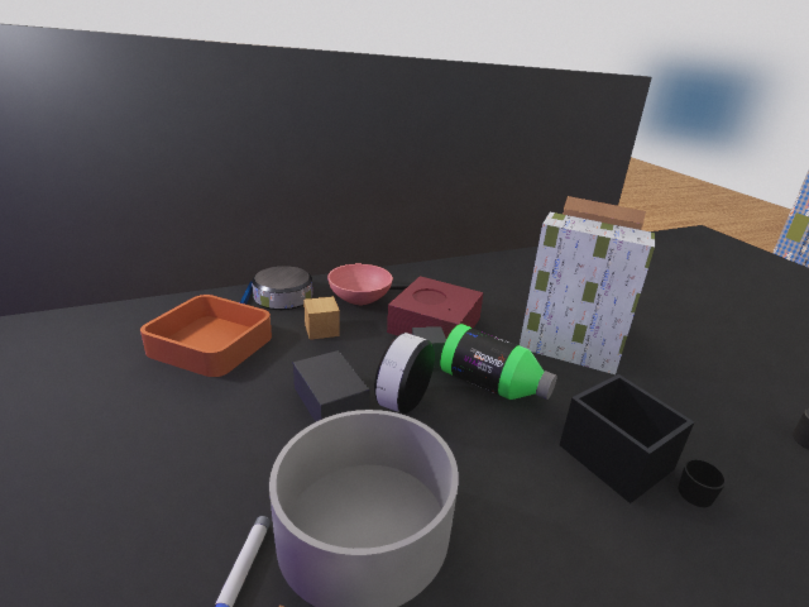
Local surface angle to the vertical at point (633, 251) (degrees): 1
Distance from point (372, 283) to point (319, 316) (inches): 6
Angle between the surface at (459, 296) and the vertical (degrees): 90
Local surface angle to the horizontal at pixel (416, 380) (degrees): 90
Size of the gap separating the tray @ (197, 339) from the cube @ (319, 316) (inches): 2
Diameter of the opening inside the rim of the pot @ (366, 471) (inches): 5
